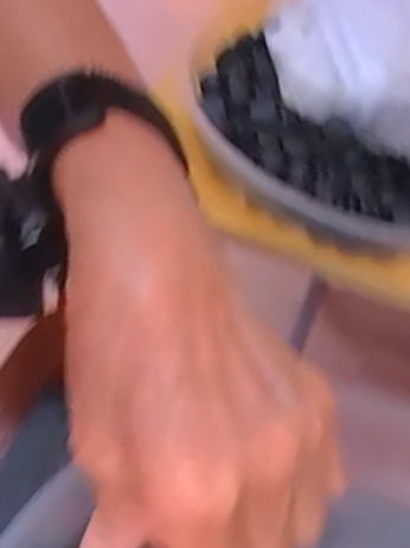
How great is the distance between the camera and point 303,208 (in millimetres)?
337

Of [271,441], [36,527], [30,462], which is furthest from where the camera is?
[30,462]

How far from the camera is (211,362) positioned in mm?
188

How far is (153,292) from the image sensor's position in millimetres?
196

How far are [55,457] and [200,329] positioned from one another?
109 mm

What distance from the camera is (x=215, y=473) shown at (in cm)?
17.3

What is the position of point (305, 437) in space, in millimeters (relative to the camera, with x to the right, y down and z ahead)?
(27, 44, 186)

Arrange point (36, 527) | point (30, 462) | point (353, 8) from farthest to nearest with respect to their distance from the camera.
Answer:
point (353, 8)
point (30, 462)
point (36, 527)

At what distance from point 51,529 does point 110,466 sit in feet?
0.178

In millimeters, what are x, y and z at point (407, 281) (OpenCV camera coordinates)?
(106, 4, 365)

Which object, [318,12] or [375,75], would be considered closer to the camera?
[375,75]

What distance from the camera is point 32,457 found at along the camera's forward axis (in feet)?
0.885

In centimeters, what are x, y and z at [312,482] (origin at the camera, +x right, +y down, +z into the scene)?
(3.1, 6.0, 20.0)

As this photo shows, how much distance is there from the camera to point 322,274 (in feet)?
1.273

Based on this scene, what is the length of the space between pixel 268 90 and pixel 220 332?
0.250 meters

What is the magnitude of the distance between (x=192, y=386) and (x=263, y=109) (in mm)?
252

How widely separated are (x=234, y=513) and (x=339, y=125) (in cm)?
25.9

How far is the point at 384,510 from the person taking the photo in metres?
0.271

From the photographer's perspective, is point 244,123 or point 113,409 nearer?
point 113,409

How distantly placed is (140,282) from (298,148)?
210mm

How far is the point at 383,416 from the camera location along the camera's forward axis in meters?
0.260

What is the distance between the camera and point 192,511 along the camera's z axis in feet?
0.561
